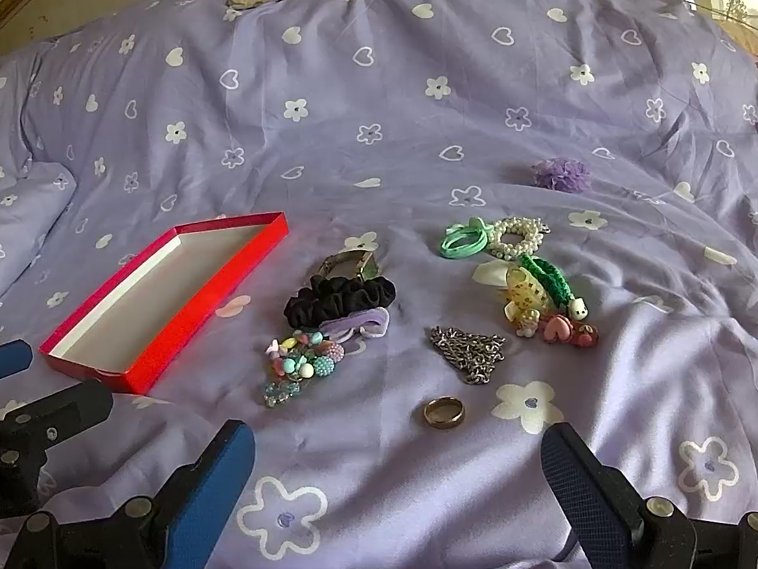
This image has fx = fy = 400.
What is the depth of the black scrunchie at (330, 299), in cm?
32.3
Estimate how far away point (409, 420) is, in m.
0.222
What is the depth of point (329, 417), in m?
0.223
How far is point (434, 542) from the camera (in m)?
0.164
